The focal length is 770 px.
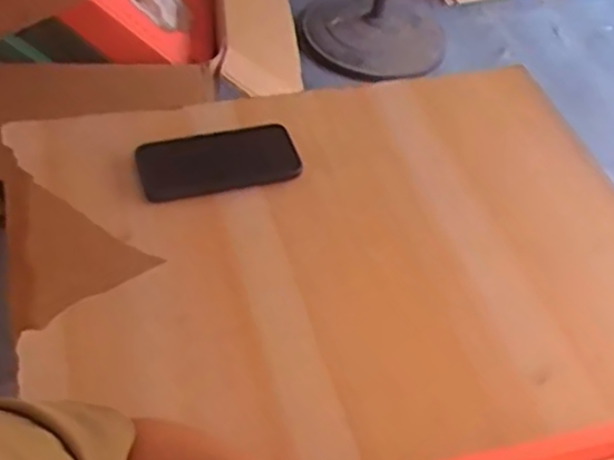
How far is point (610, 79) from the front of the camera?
1927 mm

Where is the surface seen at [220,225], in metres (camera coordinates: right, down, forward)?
(-0.080, -0.004, 0.706)

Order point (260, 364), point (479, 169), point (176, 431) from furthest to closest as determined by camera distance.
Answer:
point (479, 169), point (260, 364), point (176, 431)

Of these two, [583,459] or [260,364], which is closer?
[583,459]

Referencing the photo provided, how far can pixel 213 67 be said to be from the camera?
1.217 m

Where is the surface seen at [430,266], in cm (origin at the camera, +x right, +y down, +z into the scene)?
(11.5, 3.4, 72.5)

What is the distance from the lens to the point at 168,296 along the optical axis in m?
0.663

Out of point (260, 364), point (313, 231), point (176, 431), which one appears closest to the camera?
point (176, 431)

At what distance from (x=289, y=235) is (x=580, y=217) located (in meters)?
0.292

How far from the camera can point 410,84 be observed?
83.9 centimetres

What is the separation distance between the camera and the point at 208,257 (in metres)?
0.687

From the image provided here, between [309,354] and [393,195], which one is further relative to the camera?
[393,195]

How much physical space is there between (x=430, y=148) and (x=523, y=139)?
98 millimetres

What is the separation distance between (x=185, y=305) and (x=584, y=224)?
39.7 cm

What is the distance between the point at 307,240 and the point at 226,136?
0.430ft

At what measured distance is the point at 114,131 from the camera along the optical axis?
0.750 metres

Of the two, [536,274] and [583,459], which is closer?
[583,459]

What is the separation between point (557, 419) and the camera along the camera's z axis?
0.619 metres

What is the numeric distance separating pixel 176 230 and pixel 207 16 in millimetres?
762

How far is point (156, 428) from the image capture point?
0.460m

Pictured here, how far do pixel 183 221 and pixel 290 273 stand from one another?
109 millimetres

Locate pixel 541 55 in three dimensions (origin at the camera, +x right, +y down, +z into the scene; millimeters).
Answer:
(579, -433, 1928)

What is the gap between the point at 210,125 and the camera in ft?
2.499
